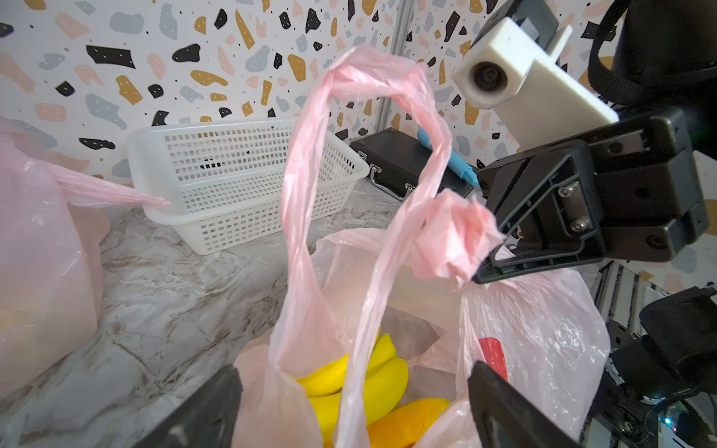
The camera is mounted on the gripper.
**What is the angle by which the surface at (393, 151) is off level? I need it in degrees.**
0

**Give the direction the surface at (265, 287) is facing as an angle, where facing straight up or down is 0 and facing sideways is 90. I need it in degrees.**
0

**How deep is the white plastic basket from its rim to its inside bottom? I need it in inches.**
3.9

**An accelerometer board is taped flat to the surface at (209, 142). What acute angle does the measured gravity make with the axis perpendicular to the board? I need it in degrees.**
75

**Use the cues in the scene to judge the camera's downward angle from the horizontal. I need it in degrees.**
39

